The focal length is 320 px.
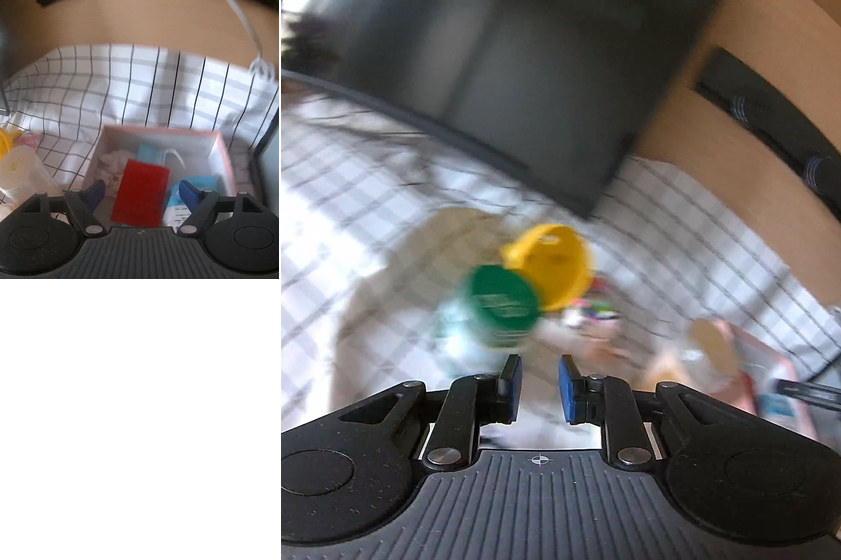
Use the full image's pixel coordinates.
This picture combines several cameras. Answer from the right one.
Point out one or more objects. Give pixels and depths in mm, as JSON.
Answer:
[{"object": "green lid", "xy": [501, 301], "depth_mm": 243}]

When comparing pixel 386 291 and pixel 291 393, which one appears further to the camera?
pixel 386 291

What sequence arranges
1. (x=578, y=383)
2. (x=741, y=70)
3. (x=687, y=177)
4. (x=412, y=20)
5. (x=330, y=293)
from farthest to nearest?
1. (x=687, y=177)
2. (x=741, y=70)
3. (x=412, y=20)
4. (x=330, y=293)
5. (x=578, y=383)

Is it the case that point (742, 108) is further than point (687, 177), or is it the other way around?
point (687, 177)

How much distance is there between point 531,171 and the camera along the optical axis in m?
0.37

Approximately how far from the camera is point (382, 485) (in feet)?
0.14

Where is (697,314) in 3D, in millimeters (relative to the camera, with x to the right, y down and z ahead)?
(223, 56, 490)

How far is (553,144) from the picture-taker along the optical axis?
34.9 cm

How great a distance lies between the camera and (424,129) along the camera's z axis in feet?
1.23

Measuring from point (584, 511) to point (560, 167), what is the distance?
1.173ft

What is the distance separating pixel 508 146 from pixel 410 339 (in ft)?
0.82

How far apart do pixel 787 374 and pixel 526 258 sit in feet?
1.56

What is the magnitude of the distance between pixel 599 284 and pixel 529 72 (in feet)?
0.91

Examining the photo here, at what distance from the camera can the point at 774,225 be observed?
436mm

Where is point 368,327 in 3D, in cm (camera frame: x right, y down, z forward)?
(-17.6, 4.3, 25.5)

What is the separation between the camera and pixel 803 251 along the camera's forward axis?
0.44 metres

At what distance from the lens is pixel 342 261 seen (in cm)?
27.0

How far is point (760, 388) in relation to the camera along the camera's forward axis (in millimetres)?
478
